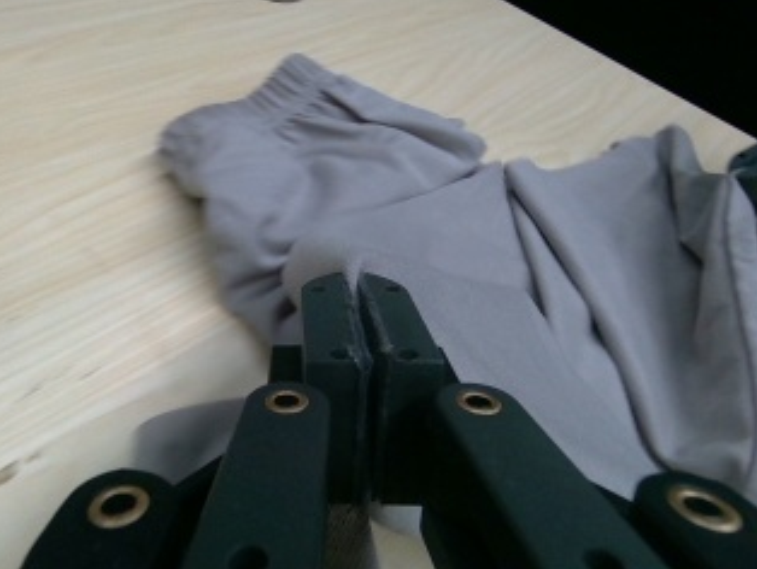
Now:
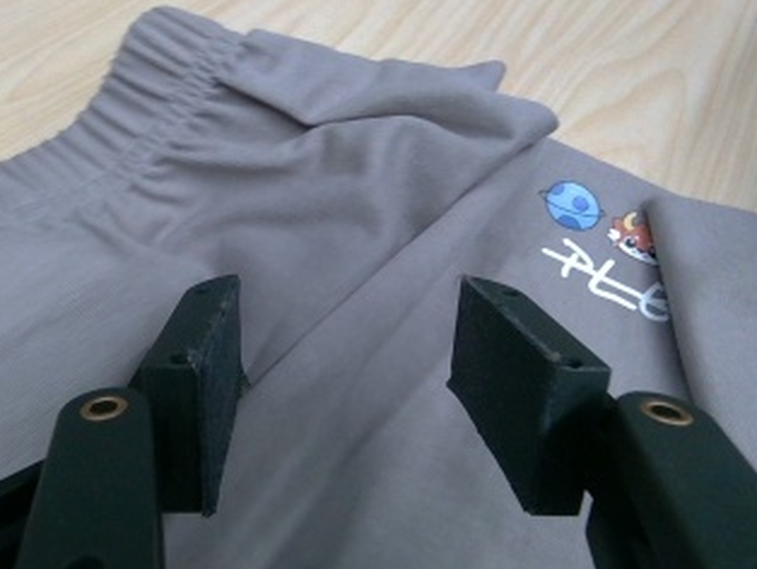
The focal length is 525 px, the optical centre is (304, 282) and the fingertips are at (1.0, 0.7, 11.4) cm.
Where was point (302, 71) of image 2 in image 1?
[363, 96]
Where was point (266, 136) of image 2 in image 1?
[343, 119]
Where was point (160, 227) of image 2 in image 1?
[284, 149]
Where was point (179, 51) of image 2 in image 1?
[307, 74]
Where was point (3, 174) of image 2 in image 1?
[211, 109]
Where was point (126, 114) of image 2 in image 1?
[276, 97]
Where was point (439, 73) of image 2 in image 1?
[432, 116]
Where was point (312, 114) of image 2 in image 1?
[366, 115]
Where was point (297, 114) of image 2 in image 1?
[359, 113]
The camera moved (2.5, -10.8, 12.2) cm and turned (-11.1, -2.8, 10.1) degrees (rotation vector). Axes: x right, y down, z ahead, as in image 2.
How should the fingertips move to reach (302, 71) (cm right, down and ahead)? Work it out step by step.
Same point in image 1: (363, 96)
Lens distortion: small
Without the rotation = (363, 96) rotated by (11.1, 2.8, -10.1) degrees = (349, -41)
Disparity in y = -41 - 71 = -112 px
Pixels from centre = -41 - 282 = -323 px
Depth = (focal length × move down - pixels from centre × move ahead) / disparity = (525 × (-10.8) - (-323) × 12.2) / (-112) = (-5670 - (-3940.6)) / (-112) = -1729.4 / (-112) = 15.4 cm
Right of the camera = (x - centre x) × depth / focal length = (302 - 304) × 15.4 / 525 = -0.1 cm
Down from the camera = (y - centre y) × depth / focal length = (71 - 282) × 15.4 / 525 = -6.2 cm
Offset = (right, down, depth) - fingertips = (-0.1, -6.2, 15.4) - (1.0, 0.7, 11.4) = (-1.1, -6.9, 4.0) cm
Between the fingers? no
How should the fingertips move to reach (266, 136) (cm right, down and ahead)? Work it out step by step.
Same point in image 1: (343, 119)
Lens distortion: small
Without the rotation = (343, 119) rotated by (11.1, 2.8, -10.1) degrees = (332, -9)
Disparity in y = -9 - 136 = -145 px
Pixels from centre = -9 - 282 = -291 px
Depth = (focal length × move down - pixels from centre × move ahead) / disparity = (525 × (-10.8) - (-291) × 12.2) / (-145) = (-5670 - (-3550.2)) / (-145) = -2119.8 / (-145) = 14.6 cm
Right of the camera = (x - centre x) × depth / focal length = (266 - 304) × 14.6 / 525 = -1.1 cm
Down from the camera = (y - centre y) × depth / focal length = (136 - 282) × 14.6 / 525 = -4.1 cm
Offset = (right, down, depth) - fingertips = (-1.1, -4.1, 14.6) - (1.0, 0.7, 11.4) = (-2.1, -4.8, 3.2) cm
Between the fingers? no
